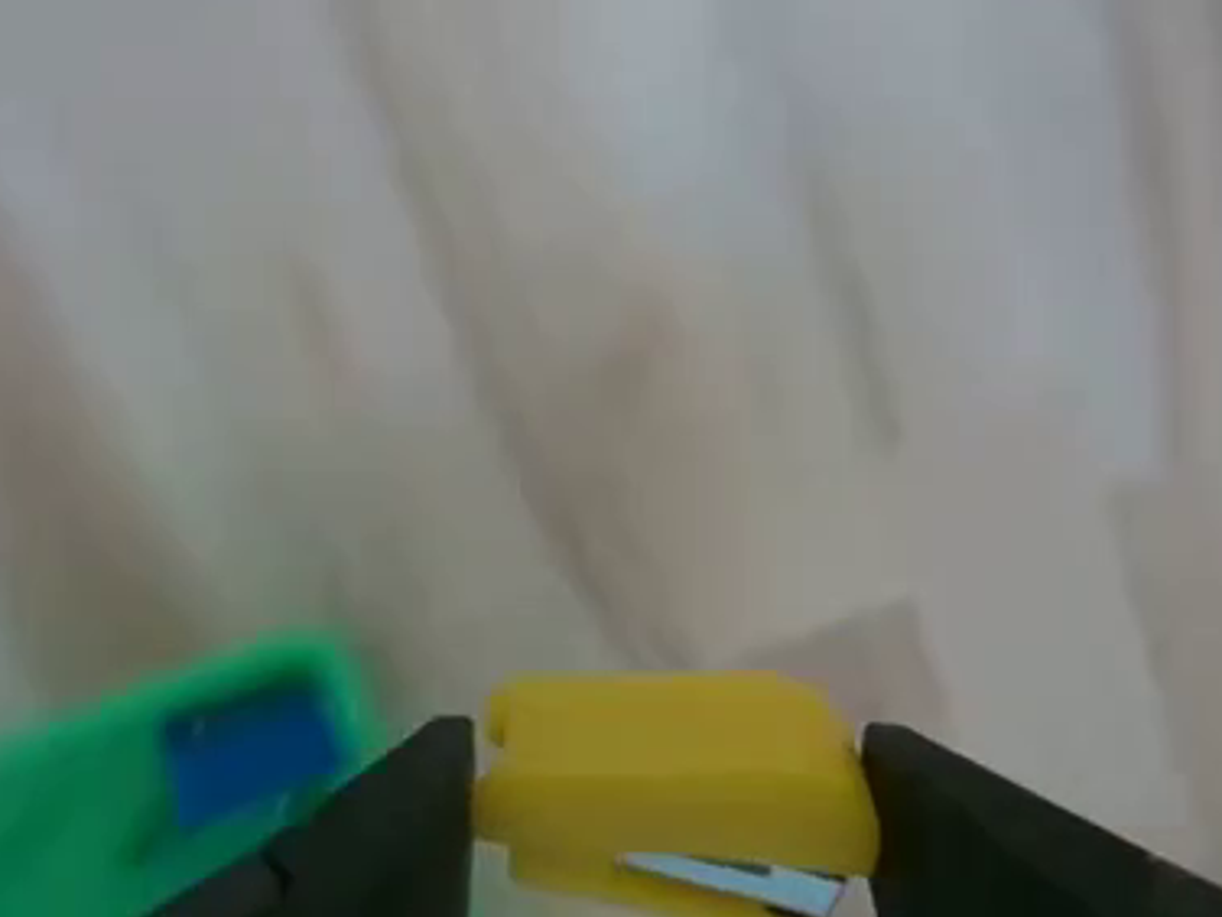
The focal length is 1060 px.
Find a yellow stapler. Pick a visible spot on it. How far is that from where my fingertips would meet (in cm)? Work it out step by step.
Where the fingertips would meet: at (671, 765), depth ≈ 10.9 cm
Yellow stapler: at (674, 801), depth ≈ 9.0 cm
Forward = object depth - fingertip depth = 9.0 - 10.9 = -1.9 cm
Right of the fingertips ≈ -0.2 cm
Down from the fingertips ≈ 0.0 cm
Straight-line distance = √(forward² + right² + down²) = √((-1.9)² + (-0.2)² + 0.0²) = 1.9 cm
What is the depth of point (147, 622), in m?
0.211
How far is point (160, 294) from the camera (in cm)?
19.6
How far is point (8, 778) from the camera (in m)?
0.217
